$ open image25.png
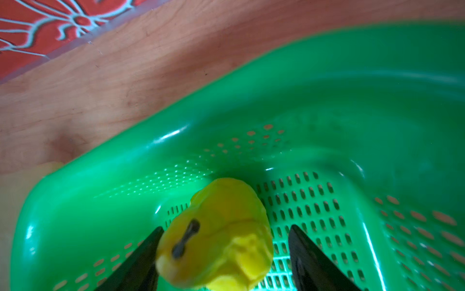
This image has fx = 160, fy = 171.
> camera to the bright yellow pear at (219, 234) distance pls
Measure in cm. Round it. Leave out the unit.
9
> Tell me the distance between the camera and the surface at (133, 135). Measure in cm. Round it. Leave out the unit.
7
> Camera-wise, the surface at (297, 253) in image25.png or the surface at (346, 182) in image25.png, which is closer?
surface at (297, 253) in image25.png
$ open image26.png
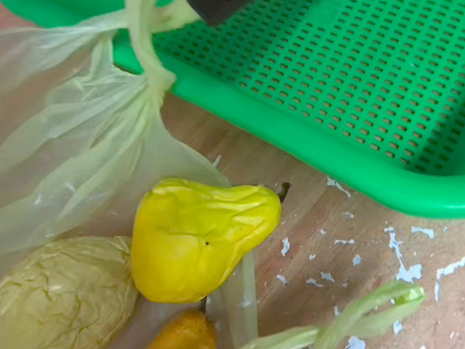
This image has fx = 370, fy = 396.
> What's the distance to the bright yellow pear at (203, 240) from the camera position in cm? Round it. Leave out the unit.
22
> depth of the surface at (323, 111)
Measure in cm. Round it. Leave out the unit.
27
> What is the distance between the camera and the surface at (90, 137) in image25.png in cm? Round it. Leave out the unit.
24
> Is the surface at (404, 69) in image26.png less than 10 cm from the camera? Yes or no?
No.
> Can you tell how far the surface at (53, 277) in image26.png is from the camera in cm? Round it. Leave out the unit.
25
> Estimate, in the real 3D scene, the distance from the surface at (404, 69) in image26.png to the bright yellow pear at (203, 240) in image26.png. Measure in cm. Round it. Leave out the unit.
18
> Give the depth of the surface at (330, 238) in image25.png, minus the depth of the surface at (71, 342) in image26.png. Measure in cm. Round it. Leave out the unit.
-13
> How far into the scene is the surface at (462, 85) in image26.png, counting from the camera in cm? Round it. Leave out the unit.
23
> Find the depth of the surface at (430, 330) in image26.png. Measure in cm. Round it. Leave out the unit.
20
